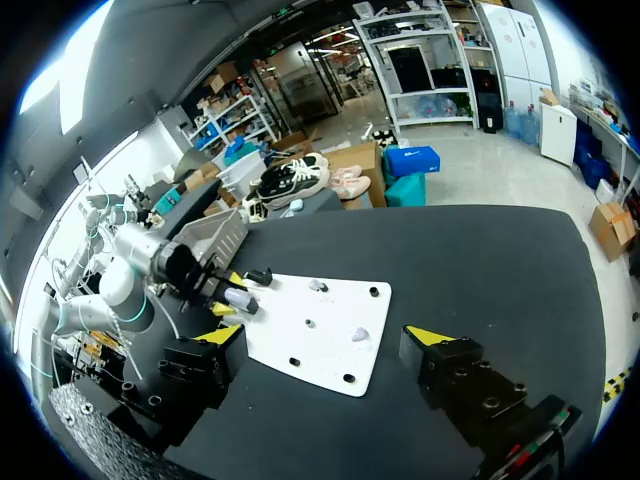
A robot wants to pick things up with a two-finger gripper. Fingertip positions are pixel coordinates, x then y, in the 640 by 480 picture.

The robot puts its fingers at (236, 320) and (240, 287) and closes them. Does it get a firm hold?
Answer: No

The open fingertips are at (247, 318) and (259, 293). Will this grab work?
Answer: Yes

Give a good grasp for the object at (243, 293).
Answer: [[247, 315], [255, 294]]

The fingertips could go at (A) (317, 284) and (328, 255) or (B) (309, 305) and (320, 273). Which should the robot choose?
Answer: B

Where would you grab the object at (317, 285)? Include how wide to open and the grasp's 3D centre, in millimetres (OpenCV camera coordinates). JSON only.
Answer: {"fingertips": [[316, 299], [321, 279]], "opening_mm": 35, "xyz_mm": [-8, 58, 318]}

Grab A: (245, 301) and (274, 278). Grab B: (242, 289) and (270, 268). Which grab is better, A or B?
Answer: B

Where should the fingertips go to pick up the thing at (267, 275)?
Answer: [[252, 291], [263, 269]]

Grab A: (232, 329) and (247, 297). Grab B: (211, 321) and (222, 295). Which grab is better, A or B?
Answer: B

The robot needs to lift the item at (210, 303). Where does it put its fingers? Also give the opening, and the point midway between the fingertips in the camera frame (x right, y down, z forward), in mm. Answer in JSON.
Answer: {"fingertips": [[213, 319], [222, 298]], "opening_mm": 43, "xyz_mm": [-192, 105, 337]}

